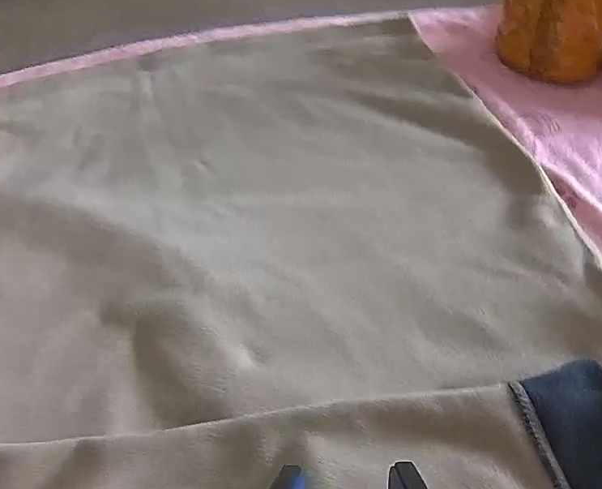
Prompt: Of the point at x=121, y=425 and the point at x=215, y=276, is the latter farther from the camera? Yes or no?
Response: Yes.

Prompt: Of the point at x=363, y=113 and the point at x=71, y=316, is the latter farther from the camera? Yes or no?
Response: No.

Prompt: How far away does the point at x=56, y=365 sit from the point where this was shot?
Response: 248 millimetres, roughly.

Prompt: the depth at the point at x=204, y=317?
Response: The point at x=204, y=317 sits about 262 millimetres away.

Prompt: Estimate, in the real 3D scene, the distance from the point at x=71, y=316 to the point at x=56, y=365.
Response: I get 28 millimetres.

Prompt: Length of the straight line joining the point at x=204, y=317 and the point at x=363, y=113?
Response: Around 194 millimetres.

